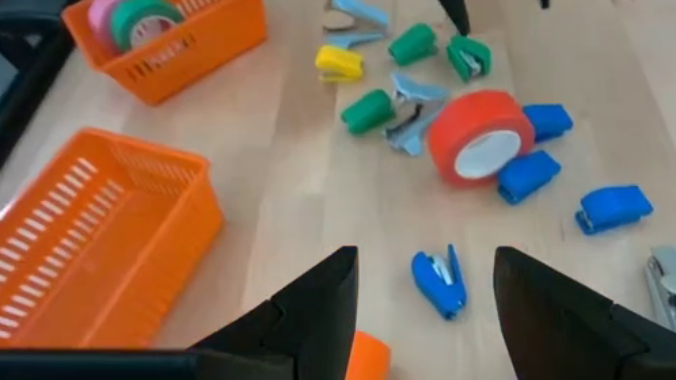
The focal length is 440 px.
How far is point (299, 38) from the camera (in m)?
0.407
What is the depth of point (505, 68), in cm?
34.8
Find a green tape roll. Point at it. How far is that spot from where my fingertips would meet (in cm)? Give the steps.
Where the fingertips would meet: pixel (424, 265), depth: about 11.0 cm
Green tape roll: pixel (145, 15), depth: about 36.7 cm
Forward = object depth - fingertip depth = 36.7 - 11.0 = 25.7 cm
Right of the fingertips: about -21.1 cm
Down from the fingertips: about -16.5 cm
Straight-line distance = sqrt(forward^2 + right^2 + down^2) = sqrt(25.7^2 + (-21.1)^2 + (-16.5)^2) = 37.1 cm
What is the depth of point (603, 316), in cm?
6.9
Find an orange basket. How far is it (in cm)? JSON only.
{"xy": [71, 277], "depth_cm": 29.8}
